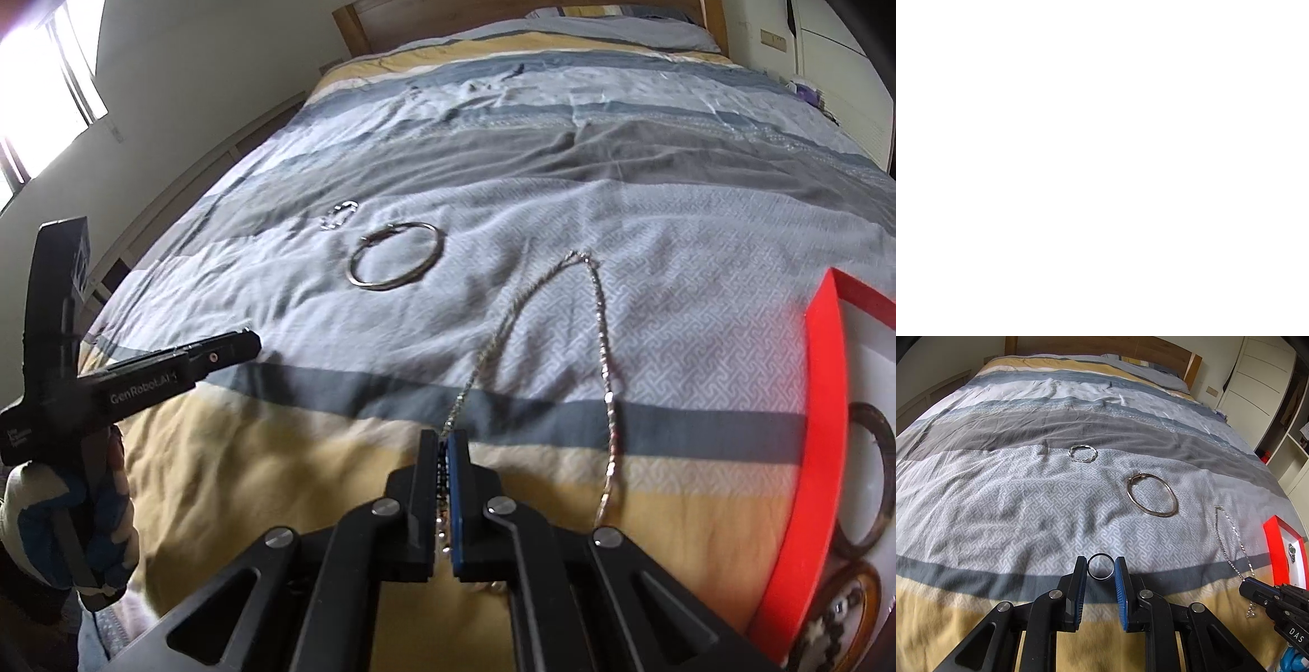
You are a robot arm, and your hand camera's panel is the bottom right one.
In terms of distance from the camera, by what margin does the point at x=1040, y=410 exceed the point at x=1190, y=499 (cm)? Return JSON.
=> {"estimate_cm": 9.4}
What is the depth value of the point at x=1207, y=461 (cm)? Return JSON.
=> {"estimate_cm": 32.0}
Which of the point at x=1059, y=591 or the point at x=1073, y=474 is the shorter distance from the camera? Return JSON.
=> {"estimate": "point at x=1059, y=591"}
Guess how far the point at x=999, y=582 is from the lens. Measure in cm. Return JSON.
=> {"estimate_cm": 10.7}
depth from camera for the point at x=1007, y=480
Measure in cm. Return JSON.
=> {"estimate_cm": 17.3}
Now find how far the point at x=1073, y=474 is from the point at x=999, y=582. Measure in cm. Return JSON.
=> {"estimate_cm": 14.0}
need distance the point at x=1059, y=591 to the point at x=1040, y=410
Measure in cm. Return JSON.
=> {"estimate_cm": 36.0}
